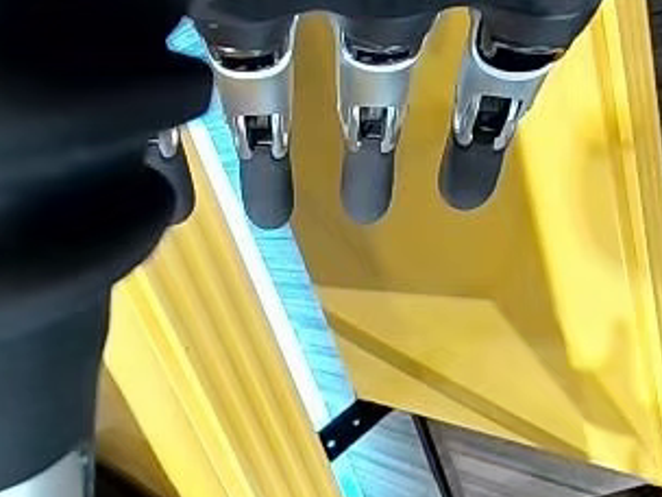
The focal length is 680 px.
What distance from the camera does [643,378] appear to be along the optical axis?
22.02 inches

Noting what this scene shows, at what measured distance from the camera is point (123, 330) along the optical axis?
278mm

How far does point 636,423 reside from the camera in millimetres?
586

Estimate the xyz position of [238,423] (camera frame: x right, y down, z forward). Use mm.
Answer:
(-38, 72, 273)

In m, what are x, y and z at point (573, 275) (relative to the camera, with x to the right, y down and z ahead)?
(0.198, 0.023, 0.561)

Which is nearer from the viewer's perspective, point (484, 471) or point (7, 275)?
point (7, 275)

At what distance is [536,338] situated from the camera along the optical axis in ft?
2.034

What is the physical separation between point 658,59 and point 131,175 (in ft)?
2.194

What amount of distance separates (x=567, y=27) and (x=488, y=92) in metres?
0.036

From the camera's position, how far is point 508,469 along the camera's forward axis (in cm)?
102.3

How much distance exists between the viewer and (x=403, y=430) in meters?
1.096

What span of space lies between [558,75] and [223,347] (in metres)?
0.341

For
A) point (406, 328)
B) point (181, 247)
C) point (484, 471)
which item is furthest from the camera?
point (484, 471)

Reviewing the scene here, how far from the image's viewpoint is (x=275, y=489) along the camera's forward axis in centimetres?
28.5

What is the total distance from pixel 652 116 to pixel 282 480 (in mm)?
375

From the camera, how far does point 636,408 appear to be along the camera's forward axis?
0.578 metres

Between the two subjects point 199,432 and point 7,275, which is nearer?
point 7,275

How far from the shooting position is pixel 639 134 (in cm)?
48.5

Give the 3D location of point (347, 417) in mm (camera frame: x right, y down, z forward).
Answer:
(21, 215, 853)

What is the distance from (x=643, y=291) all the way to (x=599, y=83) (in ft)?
0.525

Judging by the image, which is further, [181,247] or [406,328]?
[406,328]

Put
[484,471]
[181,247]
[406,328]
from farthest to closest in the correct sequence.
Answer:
[484,471] → [406,328] → [181,247]
